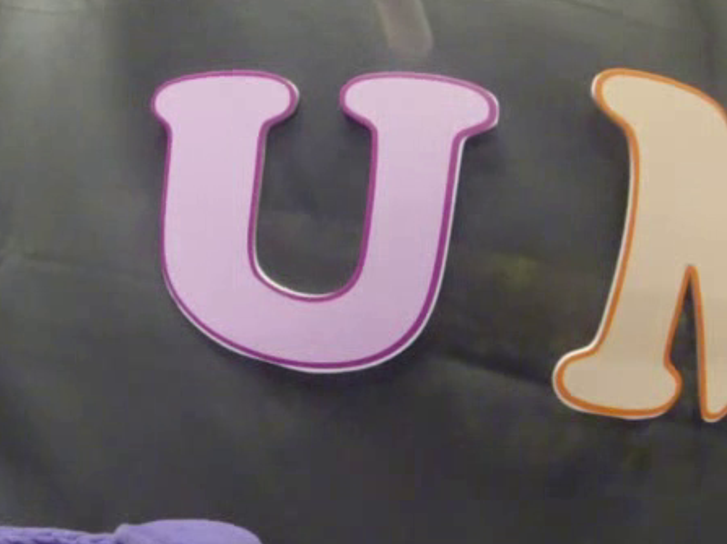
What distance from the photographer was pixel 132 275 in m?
0.441

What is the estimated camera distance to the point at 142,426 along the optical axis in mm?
422

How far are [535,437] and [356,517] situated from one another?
0.166m

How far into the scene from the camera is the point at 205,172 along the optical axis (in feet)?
1.436

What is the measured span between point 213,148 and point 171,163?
4.5 cm

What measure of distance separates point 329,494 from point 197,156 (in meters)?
0.353

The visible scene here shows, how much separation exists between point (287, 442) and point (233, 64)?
0.385 m

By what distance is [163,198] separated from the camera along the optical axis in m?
0.446

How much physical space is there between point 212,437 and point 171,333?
0.111m

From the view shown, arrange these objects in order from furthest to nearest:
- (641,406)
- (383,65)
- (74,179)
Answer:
(74,179)
(383,65)
(641,406)

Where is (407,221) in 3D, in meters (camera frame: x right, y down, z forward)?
(0.035, -0.044, 0.395)

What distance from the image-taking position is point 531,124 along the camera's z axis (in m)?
0.380

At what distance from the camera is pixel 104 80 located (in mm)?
464

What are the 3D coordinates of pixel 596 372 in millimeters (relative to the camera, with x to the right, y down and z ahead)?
(182, 75, 365)

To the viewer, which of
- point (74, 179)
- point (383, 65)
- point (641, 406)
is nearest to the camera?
point (641, 406)

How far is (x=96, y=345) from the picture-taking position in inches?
17.15

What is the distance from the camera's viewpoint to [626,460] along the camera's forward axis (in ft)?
1.183

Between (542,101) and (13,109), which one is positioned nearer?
(542,101)

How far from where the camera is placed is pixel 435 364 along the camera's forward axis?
15.29 inches

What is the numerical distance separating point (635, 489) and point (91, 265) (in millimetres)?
542

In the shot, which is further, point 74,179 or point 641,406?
point 74,179

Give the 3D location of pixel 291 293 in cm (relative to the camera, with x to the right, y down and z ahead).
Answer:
(-5.7, 1.9, 41.2)

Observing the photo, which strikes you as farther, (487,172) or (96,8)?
(96,8)
